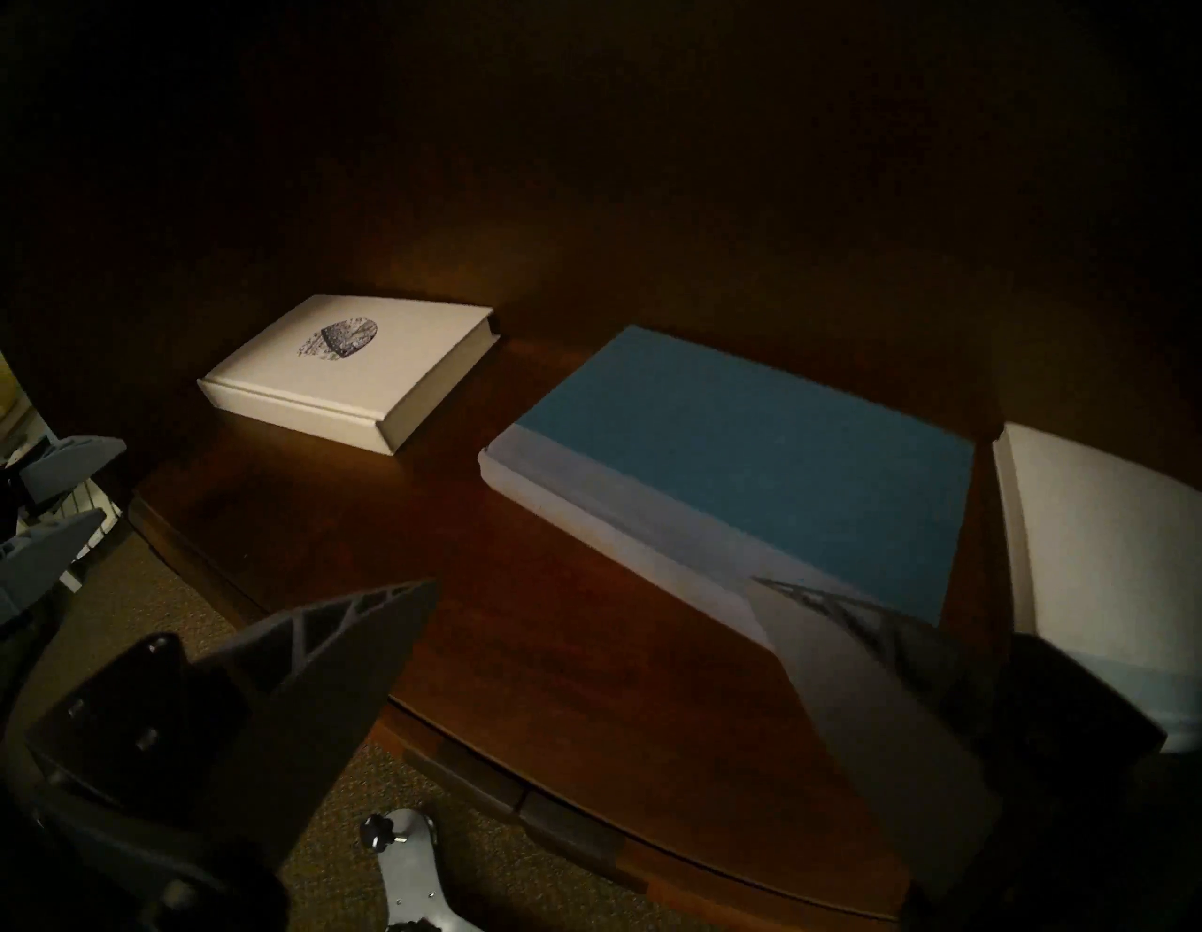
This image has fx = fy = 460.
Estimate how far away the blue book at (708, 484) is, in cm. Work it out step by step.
True span: about 24.1 cm
Edges: (519, 419), (950, 569)
Span in the image = sqrt((950 - 519)^2 + (569 - 419)^2) = 456 px
Depth = focal length * true span / span in the image = 460 * 24.1 / 456 = 24.3 cm
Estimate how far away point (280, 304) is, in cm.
44.2
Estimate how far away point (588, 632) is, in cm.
21.8
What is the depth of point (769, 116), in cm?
21.4
